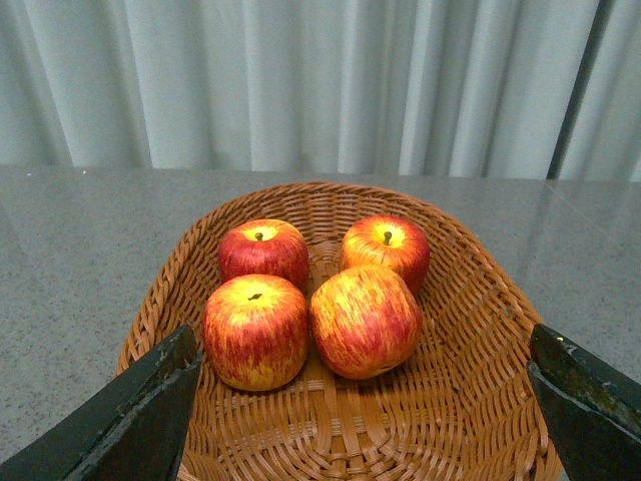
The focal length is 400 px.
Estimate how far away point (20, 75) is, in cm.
61.0
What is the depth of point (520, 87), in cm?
60.4
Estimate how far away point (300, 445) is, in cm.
22.5
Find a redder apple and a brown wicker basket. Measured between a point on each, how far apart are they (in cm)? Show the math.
Redder apple: pixel (254, 316), depth ≈ 22.9 cm
Brown wicker basket: pixel (453, 415), depth ≈ 24.1 cm
Gap across the image ≈ 13.4 cm
Depth gap = 24.1 - 22.9 = 1.2 cm
Distance = √(gap across the image² + depth gap²) = √(13.4² + 1.2²) = 13.5 cm
